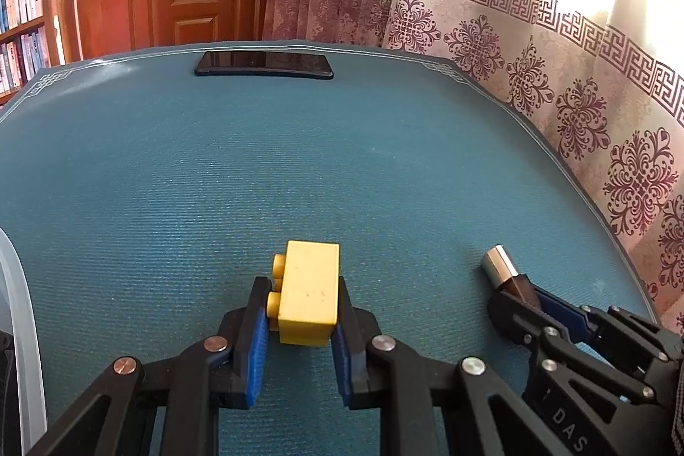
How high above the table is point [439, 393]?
about 5.3 cm
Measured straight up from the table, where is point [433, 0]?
about 11.7 cm
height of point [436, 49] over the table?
about 1.9 cm
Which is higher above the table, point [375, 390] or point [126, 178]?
point [375, 390]
